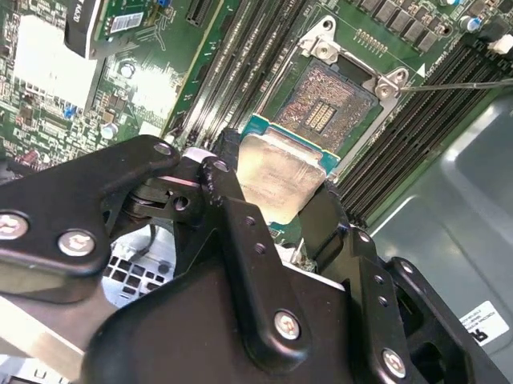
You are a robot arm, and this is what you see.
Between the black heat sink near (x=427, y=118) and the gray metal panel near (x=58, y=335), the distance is 22 cm.
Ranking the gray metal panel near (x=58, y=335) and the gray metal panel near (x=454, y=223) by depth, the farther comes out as the gray metal panel near (x=454, y=223).
